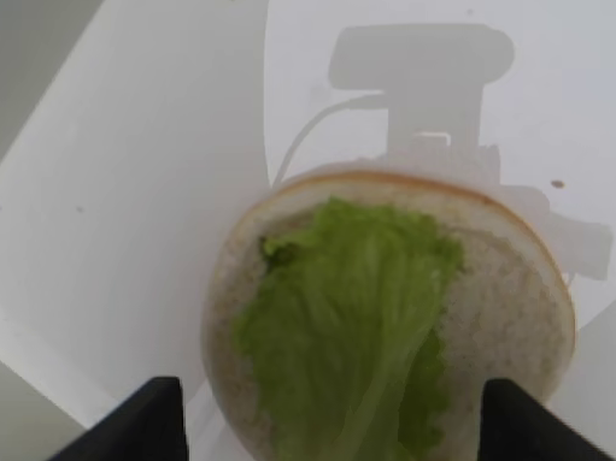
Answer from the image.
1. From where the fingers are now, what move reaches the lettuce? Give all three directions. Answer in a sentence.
The gripper-frame move from the fingertips to the lettuce is 0.1 centimeters to the right, 1.4 centimeters up and 1.2 centimeters forward.
